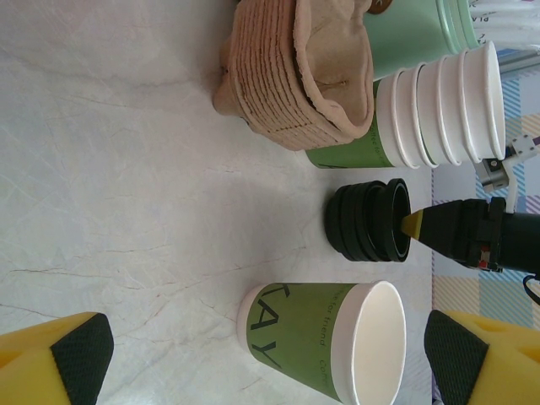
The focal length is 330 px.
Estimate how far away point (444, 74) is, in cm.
23.7
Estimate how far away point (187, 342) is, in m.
0.233
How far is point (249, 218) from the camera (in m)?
0.288
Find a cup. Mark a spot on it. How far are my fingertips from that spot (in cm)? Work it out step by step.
Where the fingertips would meet: at (268, 328), depth ≈ 9.3 cm
Cup: at (332, 337), depth ≈ 20.0 cm
Forward = object depth - fingertip depth = 20.0 - 9.3 = 10.7 cm
Right of the fingertips ≈ 4.0 cm
Down from the fingertips ≈ 4.6 cm
Straight-line distance = √(forward² + right² + down²) = √(10.7² + 4.0² + 4.6²) = 12.3 cm
